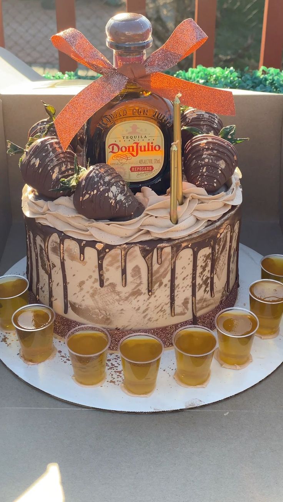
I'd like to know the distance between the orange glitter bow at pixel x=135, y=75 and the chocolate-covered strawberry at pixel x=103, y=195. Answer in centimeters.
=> Estimated: 11.4 cm.
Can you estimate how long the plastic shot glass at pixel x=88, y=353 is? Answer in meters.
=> Somewhere around 0.054 m.
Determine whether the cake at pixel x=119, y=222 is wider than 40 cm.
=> nope
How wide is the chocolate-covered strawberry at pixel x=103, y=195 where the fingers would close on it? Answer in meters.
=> I'd estimate 0.048 m.
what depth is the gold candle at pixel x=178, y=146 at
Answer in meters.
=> Estimated at 0.751 m.
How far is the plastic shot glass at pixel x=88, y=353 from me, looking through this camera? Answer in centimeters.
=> The depth is 78.0 cm.
